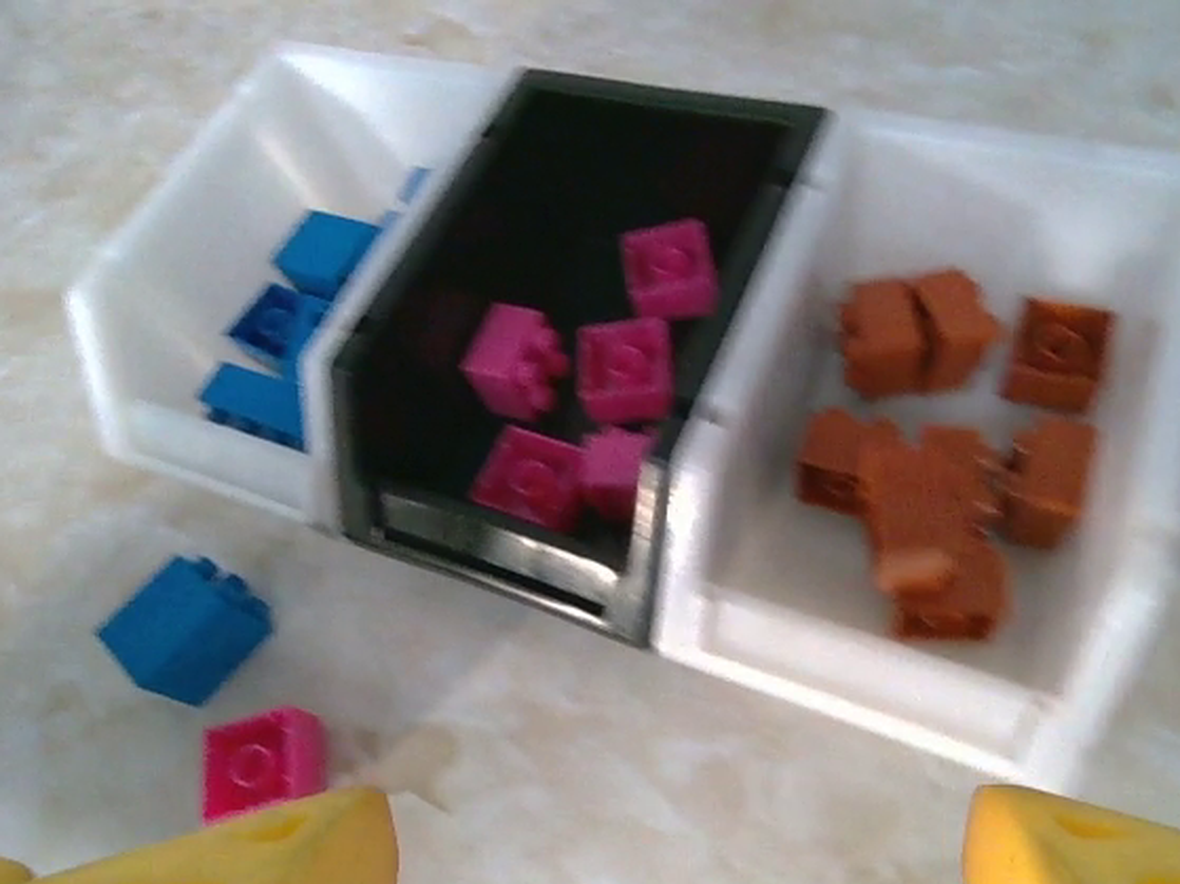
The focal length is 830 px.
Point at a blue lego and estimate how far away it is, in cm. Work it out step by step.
Location: (195, 623)
Endpoints: (143, 586), (232, 674)
Apparent size = √((232 − 143)² + (674 − 586)²) = 125 px
True size ≈ 4.4 cm
Distance from the camera = focal length × true size / apparent size = 830 × 4.4 / 125 = 29.2 cm
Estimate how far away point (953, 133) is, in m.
0.258
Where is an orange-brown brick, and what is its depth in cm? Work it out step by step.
Location: (1052, 454)
Endpoints: (1034, 544), (1060, 418)
Apparent size = √((1060 − 1034)² + (544 − 418)²) = 129 px
True size ≈ 4.0 cm
Distance from the camera = focal length × true size / apparent size = 830 × 4.0 / 129 = 25.7 cm
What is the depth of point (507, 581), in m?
0.267
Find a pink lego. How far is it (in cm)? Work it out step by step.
Location: (668, 258)
Endpoints: (661, 226), (679, 317)
Apparent size = √((679 − 661)² + (317 − 226)²) = 93 px
True size ≈ 3.8 cm
Distance from the camera = focal length × true size / apparent size = 830 × 3.8 / 93 = 33.9 cm
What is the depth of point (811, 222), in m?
0.253
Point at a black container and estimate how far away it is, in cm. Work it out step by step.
Location: (583, 159)
Endpoints: (465, 575), (631, 86)
Apparent size = √((631 − 465)² + (575 − 86)²) = 516 px
True size ≈ 18.1 cm
Distance from the camera = focal length × true size / apparent size = 830 × 18.1 / 516 = 29.1 cm
